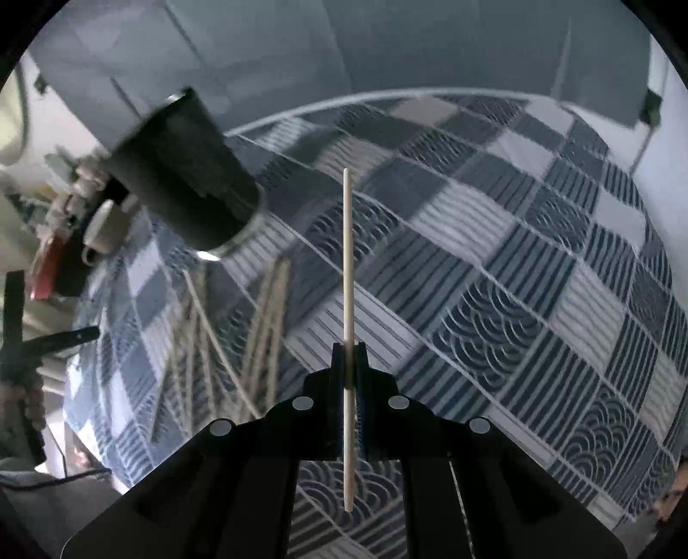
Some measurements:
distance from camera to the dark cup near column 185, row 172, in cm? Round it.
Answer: 18 centimeters.
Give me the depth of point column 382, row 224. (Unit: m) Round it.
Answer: 0.24 meters.
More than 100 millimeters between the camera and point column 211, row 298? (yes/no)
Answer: Yes.
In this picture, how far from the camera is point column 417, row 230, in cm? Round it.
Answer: 22 centimeters.
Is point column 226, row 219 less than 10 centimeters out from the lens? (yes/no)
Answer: No.
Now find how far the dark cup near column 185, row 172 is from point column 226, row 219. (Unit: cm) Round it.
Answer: 7 centimeters.
